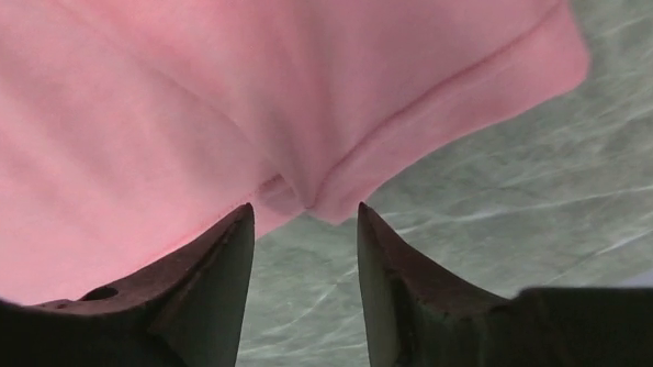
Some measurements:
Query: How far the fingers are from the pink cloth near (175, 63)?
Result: 2.6 in
